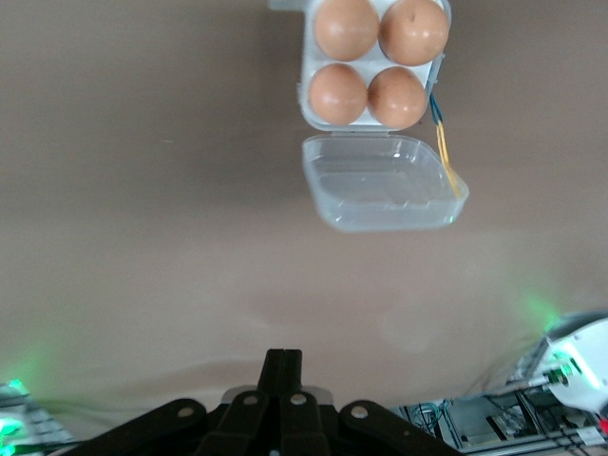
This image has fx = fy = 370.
Input: Judging from the image, how far is the point at (x=47, y=332) from the point at (x=575, y=258)? [millimeters] Use a full sentence.
Output: Measured point to point, the point at (x=47, y=332) and the point at (x=575, y=258) are 723 millimetres apart.
Input: Can you tell how far the point at (x=294, y=322) is from the camera? [millimeters] Use a full sentence.
Output: The distance between the lens and the point at (x=294, y=322) is 518 millimetres.
Input: Relative to the point at (x=566, y=175), how far back does the point at (x=205, y=332) sit? [millimeters] Use a full sentence.
Output: The difference in camera distance, the point at (x=205, y=332) minus the point at (x=566, y=175), is 74 millimetres.
Input: Camera-to-point at (x=360, y=278) range? [millimeters] Use a full sentence.
Output: Relative to the camera, the point at (x=360, y=278) sits at a depth of 483 millimetres.
Input: Is the point at (x=47, y=332) less than 220 millimetres out from the lens? True or false?
Output: False.
Input: Please report the distance between the lens and the point at (x=575, y=258). [millimeters] Use a full sentence.
Output: The point at (x=575, y=258) is at a depth of 538 millimetres.
Input: Is the separation between the point at (x=199, y=40) and the camera under 140 millimetres? True or false?
Output: False.
